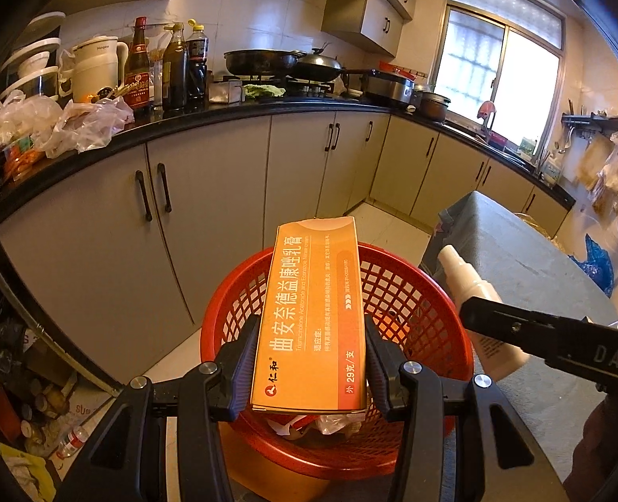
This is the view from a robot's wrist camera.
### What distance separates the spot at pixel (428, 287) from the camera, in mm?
~208 millimeters

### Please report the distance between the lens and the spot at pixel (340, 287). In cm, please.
~11.3 centimeters

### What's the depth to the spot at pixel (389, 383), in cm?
~6.9 centimeters

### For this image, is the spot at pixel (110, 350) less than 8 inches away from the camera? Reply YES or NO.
NO

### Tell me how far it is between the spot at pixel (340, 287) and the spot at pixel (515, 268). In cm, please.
~33.5 centimeters

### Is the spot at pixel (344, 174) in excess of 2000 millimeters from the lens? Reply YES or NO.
NO

